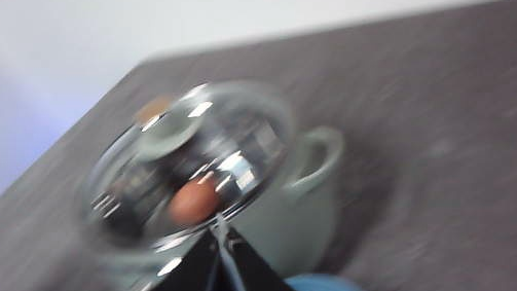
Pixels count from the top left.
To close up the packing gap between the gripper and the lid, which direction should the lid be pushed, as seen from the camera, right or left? right
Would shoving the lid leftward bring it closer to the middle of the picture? no
